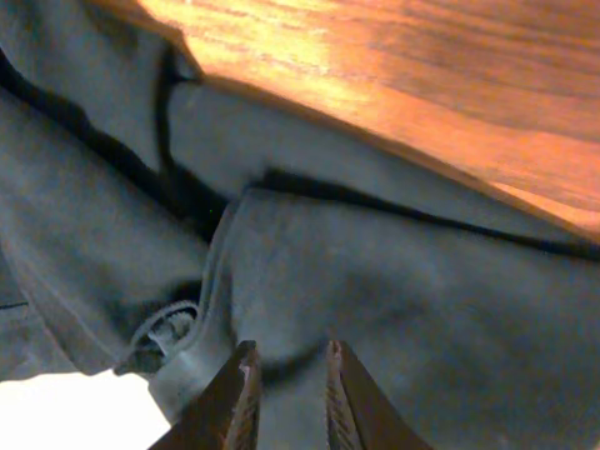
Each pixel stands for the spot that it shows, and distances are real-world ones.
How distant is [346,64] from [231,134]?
6.1cm

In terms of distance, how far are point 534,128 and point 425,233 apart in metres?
0.07

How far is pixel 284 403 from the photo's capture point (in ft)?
0.58

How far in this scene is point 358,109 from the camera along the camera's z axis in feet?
0.61

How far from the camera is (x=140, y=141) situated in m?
0.18

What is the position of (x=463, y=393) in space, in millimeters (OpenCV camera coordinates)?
(75, 77, 187)

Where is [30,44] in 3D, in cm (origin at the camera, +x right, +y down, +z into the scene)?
(-11.3, -7.6, 16.7)

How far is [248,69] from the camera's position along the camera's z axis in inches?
7.42

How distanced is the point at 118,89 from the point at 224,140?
0.05 m

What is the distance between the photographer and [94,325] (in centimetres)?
15.9

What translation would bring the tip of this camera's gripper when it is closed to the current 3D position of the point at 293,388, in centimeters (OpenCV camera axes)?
(-0.1, 3.6, 8.1)

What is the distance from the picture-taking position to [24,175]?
15.6 centimetres

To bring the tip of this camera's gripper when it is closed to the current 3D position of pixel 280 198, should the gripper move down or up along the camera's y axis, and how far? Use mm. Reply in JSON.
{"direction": "up", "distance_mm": 46}

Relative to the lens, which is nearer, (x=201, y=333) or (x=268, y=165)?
(x=201, y=333)

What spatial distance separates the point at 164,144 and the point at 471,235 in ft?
0.47

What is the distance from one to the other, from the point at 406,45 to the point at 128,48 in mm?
123

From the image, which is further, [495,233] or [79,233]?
[495,233]

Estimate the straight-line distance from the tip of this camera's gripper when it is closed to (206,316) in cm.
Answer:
7.4

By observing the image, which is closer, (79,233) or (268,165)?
(79,233)

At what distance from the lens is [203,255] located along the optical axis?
0.16 metres

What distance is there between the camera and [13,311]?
6.62 inches

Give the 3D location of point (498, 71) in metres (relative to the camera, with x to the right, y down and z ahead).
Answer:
(0.087, -0.068, 0.179)

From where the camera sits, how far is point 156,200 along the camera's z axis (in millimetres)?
176

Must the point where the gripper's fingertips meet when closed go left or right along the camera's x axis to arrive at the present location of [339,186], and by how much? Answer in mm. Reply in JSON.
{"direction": "right", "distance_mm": 19}

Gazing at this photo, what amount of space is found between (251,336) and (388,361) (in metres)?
0.06
